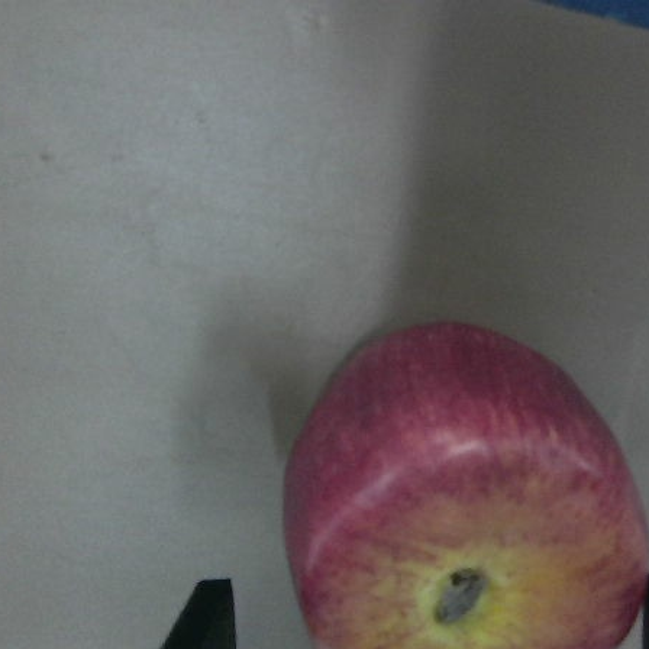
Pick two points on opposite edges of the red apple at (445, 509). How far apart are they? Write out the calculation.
Real size: about 6.8 cm
Edge pixels: (284, 509), (641, 509)
Apparent size = 641 - 284 = 357 px
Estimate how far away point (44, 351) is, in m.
0.158
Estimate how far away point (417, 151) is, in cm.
15.0
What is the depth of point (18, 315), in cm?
15.5
